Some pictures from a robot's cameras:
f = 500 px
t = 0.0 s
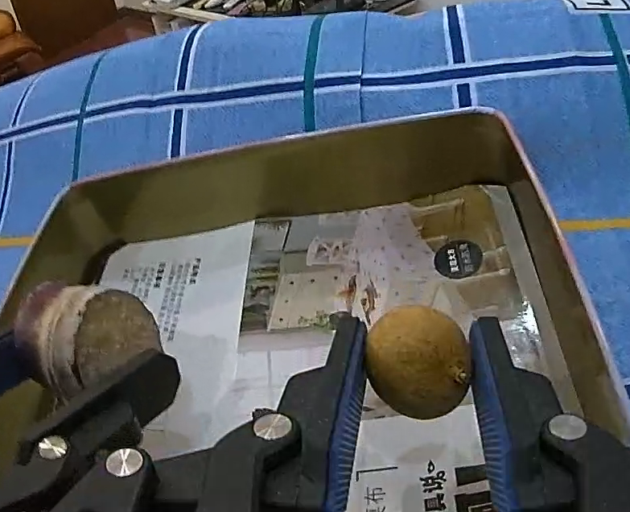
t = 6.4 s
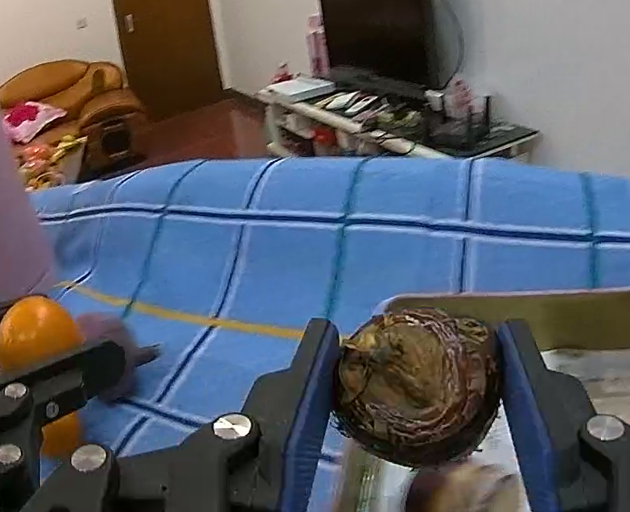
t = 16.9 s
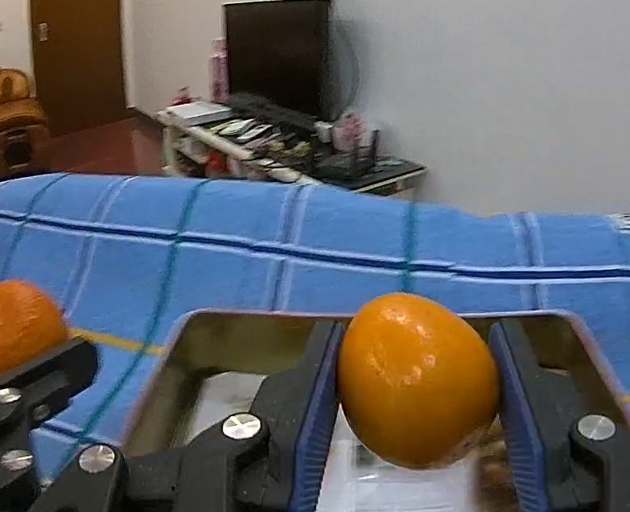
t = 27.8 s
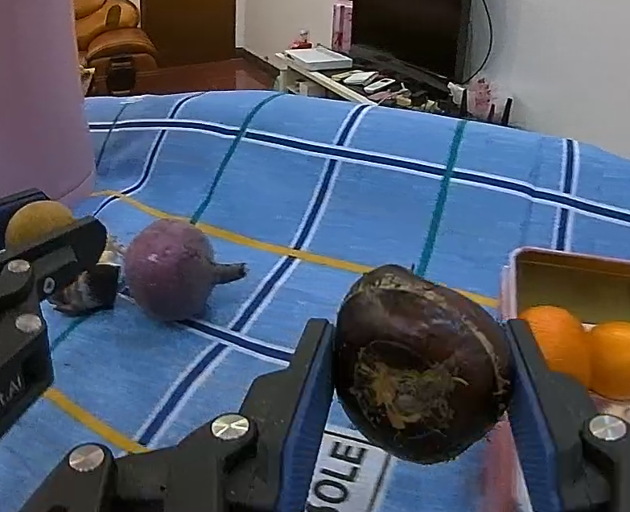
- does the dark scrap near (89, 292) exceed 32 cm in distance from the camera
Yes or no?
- No.
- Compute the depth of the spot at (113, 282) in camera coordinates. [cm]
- 24.5 cm.
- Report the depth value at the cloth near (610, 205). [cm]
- 26.7 cm.
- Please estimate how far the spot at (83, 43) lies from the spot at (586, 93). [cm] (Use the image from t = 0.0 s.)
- 451.6 cm.
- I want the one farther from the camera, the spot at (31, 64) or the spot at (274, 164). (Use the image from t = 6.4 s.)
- The spot at (31, 64).
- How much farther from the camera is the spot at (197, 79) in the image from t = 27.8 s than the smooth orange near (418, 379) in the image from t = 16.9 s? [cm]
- 368.0 cm.
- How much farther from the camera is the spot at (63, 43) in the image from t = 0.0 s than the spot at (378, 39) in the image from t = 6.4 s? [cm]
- 190.3 cm.
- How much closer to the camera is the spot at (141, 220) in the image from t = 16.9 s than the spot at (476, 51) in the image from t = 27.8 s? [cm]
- 129.4 cm.
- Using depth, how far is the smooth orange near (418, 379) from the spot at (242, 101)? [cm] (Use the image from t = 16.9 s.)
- 223.1 cm.
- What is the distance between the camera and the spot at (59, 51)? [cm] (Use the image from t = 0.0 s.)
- 371.3 cm.
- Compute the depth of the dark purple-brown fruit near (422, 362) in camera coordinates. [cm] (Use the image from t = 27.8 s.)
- 9.6 cm.
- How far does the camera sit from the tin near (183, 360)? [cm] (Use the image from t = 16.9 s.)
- 24.1 cm.
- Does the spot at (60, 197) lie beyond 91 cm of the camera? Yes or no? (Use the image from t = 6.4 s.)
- No.
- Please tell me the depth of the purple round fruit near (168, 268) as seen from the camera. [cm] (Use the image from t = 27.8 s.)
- 22.9 cm.
